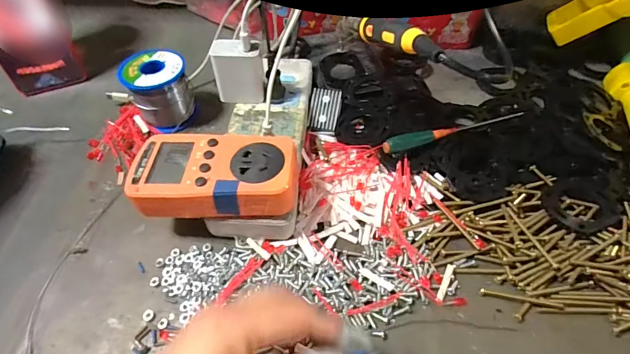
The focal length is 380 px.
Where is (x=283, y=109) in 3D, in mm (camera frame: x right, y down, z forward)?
(-33, -68, 384)

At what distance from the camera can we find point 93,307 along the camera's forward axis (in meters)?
0.29

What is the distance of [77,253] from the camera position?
0.32 metres

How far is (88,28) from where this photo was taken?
524mm

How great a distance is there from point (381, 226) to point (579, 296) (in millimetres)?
159

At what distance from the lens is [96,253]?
321 mm

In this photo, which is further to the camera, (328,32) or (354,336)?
(328,32)

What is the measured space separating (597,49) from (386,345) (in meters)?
0.45

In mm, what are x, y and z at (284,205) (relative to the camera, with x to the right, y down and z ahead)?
(-23, 22, 290)

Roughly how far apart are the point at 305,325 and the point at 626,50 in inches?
20.33

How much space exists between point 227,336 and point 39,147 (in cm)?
35.6

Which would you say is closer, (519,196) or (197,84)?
(519,196)

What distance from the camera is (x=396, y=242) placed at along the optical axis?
12.39 inches

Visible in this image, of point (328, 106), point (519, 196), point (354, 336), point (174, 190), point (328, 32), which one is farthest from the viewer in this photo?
point (328, 32)

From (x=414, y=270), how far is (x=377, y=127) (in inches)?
5.97

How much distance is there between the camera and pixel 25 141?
0.40 meters

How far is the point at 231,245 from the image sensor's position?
31.8 centimetres

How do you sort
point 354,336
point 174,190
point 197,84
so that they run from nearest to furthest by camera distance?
point 354,336 < point 174,190 < point 197,84

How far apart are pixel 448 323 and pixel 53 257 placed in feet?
1.05

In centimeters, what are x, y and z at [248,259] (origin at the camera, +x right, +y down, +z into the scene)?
(-5.4, 6.7, 30.7)

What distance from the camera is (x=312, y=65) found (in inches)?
17.71

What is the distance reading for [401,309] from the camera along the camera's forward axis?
0.28 meters

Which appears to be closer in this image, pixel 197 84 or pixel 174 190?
pixel 174 190
